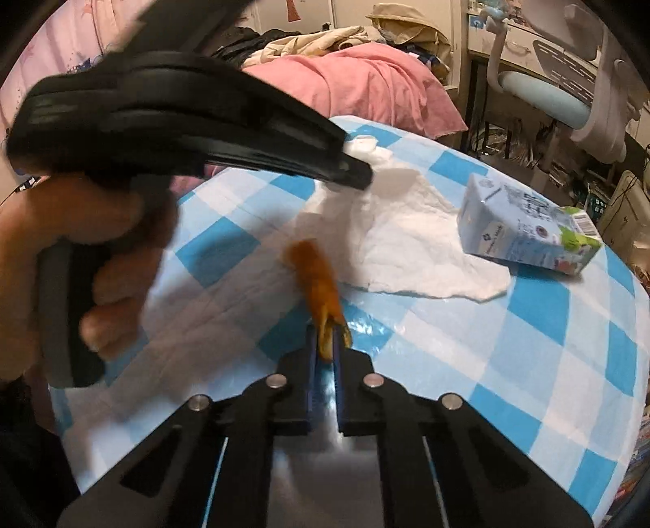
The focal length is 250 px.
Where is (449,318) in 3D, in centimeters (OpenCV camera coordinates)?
(7.4, 2.7, 13.3)

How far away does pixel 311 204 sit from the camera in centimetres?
19.8

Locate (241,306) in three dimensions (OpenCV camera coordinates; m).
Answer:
(-0.053, 0.022, 0.151)

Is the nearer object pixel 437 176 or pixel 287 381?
pixel 287 381

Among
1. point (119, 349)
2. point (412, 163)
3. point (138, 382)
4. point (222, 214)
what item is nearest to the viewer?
point (119, 349)

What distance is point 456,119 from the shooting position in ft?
1.684

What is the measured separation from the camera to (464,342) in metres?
0.122

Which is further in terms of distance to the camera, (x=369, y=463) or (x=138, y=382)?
(x=138, y=382)

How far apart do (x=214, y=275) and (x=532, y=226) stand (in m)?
0.225

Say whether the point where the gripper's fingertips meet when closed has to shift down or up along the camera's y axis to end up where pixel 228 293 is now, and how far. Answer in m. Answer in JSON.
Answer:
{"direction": "up", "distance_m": 0.022}

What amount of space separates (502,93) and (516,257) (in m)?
1.608

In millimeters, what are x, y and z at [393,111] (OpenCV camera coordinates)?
(135, -313, 400)

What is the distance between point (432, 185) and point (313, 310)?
0.164 m

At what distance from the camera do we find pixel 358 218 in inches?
6.91

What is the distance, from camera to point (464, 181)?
0.687 ft

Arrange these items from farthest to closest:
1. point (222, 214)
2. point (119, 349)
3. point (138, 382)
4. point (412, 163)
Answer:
point (412, 163), point (222, 214), point (138, 382), point (119, 349)

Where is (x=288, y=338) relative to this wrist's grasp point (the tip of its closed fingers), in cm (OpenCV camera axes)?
(-2.1, 0.1, 0.7)

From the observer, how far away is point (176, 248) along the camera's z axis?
18.7 cm

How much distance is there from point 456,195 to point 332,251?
130 mm

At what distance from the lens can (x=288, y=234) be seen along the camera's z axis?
185 millimetres

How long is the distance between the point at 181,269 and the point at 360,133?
0.253m

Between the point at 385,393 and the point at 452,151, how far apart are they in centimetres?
28.3

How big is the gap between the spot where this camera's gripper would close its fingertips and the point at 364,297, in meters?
0.036

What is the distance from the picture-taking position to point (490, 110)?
1041 mm

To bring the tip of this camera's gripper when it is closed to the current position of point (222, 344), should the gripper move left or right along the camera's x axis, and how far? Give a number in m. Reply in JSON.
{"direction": "left", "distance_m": 0.062}

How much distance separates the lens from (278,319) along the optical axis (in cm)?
14.5

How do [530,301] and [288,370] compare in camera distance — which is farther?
[530,301]
